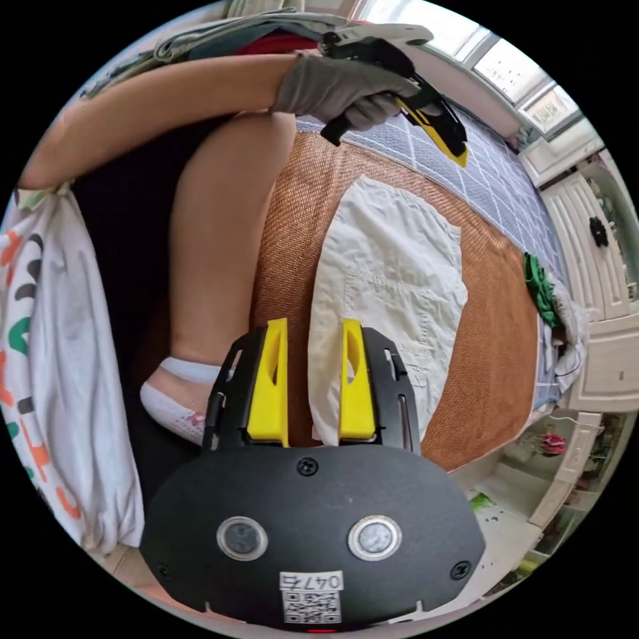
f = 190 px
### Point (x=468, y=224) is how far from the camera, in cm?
43.5 centimeters or so.

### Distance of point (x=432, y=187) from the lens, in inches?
Approximately 16.3 inches.

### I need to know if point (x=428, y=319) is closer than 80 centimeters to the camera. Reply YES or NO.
YES.

